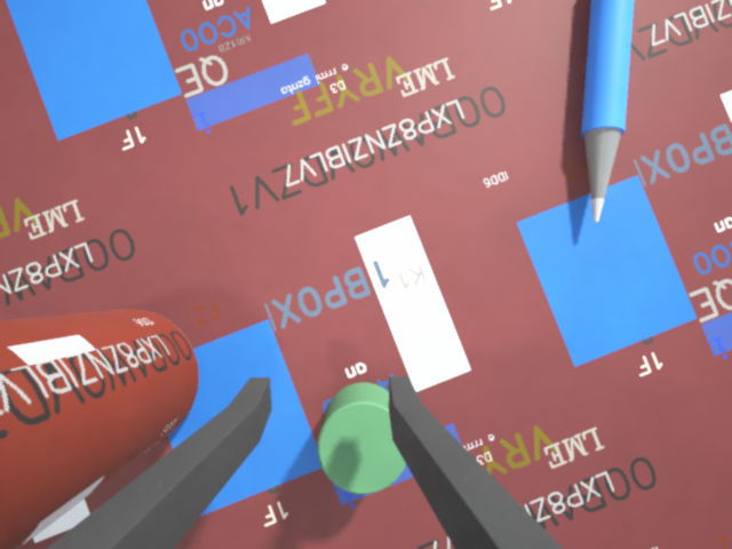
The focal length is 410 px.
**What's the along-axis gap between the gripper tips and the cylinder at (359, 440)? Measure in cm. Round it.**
Around 2 cm to go.

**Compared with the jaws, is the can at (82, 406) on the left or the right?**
Looks like left.

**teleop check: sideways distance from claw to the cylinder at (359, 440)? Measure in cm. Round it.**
Just about 1 cm right.

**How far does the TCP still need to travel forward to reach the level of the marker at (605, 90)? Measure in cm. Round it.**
7 cm ahead.

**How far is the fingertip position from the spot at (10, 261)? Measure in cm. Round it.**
approx 18 cm

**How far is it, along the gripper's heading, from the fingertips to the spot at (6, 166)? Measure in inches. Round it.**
It's 3 in.

